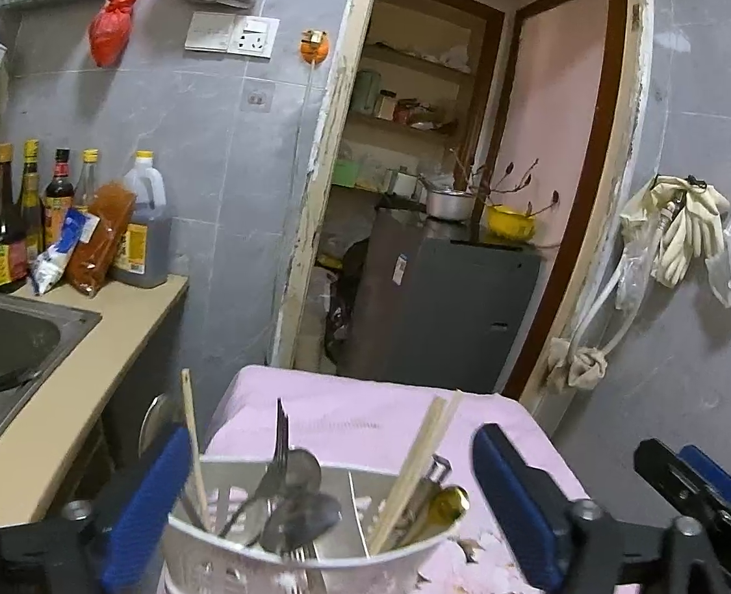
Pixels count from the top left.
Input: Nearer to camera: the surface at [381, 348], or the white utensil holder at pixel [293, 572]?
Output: The white utensil holder at pixel [293, 572].
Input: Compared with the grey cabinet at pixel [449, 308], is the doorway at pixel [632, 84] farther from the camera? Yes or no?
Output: No.
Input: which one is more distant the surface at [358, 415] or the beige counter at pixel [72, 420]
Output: The surface at [358, 415].
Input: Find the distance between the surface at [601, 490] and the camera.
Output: 32.9 inches.
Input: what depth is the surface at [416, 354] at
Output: 54.2 inches.
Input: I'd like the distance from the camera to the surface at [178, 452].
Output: 3.9 inches.
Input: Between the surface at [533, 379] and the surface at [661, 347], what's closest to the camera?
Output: The surface at [661, 347].
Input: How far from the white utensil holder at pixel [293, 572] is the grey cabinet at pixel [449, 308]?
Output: 47.4 inches.
